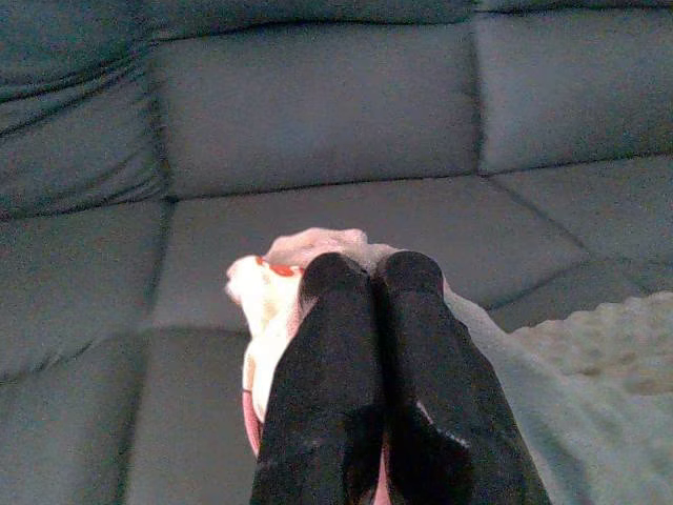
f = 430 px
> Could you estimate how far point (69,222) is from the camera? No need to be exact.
approximately 60 centimetres
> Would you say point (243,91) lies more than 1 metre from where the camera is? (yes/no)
no
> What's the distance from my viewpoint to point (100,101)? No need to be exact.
approximately 63 centimetres
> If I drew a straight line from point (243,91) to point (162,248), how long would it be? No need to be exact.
approximately 28 centimetres
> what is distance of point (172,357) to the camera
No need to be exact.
approximately 41 centimetres
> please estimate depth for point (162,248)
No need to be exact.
approximately 57 centimetres
